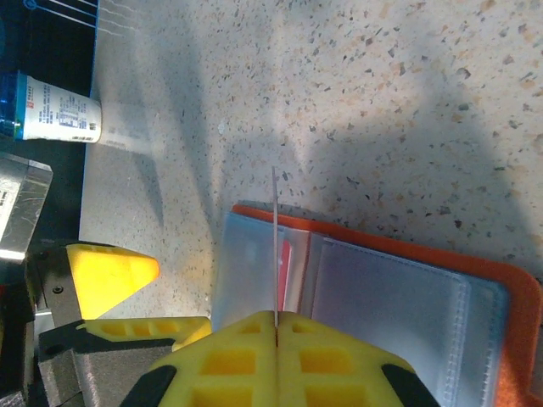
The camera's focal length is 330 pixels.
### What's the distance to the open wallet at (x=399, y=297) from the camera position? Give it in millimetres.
101mm.

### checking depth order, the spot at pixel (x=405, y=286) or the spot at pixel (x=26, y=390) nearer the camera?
The spot at pixel (x=405, y=286).

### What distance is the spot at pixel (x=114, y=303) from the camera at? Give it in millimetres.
239mm.

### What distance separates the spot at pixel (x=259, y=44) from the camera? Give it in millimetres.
185mm.

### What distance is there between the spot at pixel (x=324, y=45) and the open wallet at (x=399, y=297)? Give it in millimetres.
110mm.

